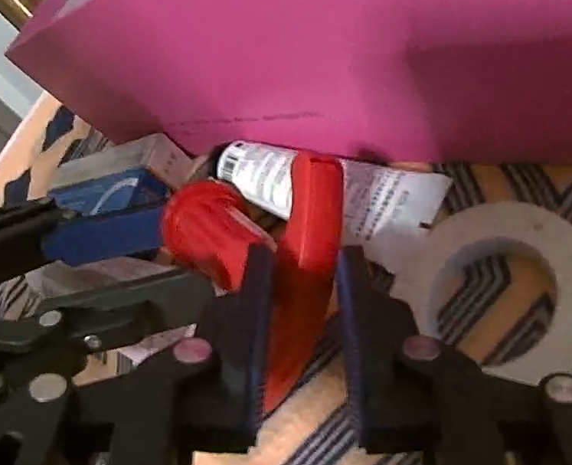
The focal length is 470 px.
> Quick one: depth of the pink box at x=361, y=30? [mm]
roughly 109 millimetres
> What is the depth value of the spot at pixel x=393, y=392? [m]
roughly 0.078 metres
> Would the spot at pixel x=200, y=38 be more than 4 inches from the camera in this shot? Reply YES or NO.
YES
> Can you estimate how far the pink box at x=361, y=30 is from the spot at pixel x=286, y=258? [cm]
roughly 6.2 centimetres
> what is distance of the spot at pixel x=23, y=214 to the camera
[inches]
roughly 7.2 inches
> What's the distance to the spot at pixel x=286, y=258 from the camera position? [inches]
roughly 4.8 inches
